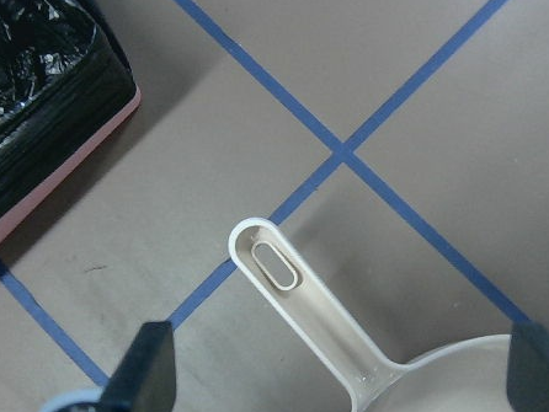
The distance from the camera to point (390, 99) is 35 cm.
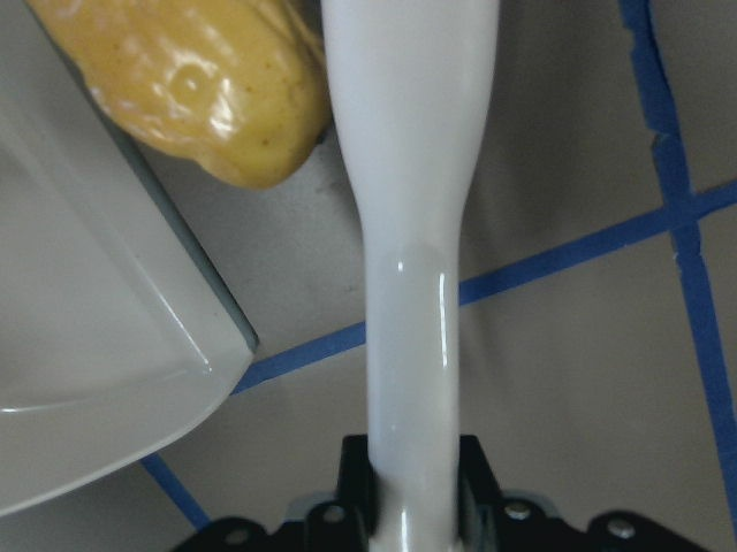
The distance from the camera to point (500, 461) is 24 cm.
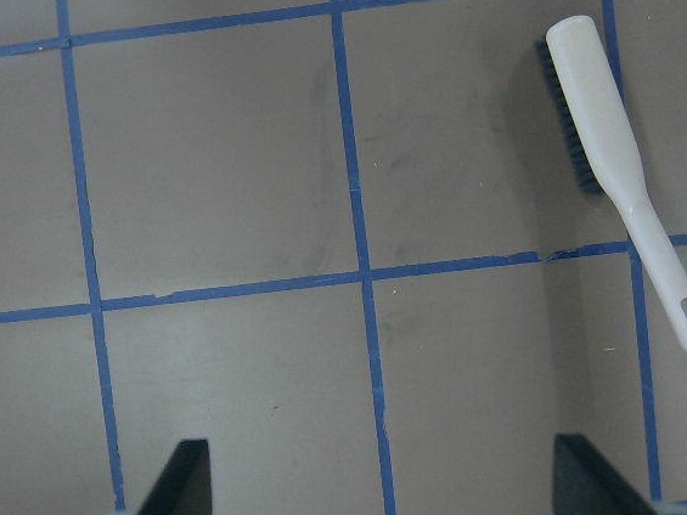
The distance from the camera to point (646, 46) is 49 cm.
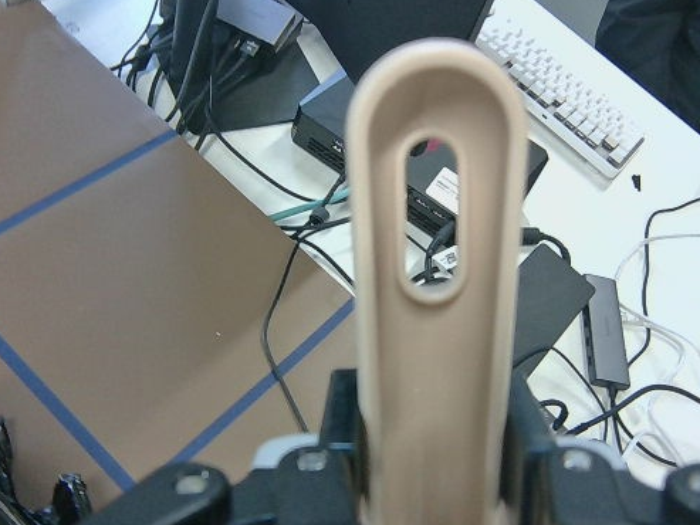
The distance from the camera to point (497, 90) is 12 cm.
